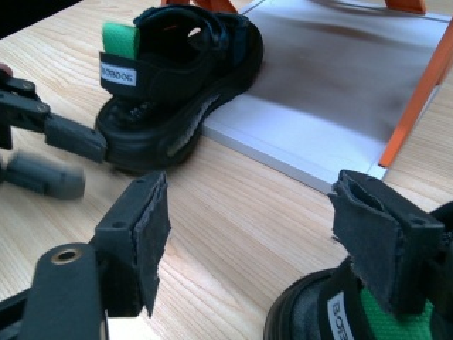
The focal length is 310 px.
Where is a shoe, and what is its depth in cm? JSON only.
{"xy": [183, 44], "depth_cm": 24.5}
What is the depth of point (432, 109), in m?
0.250
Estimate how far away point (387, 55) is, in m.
0.288
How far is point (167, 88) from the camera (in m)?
0.213
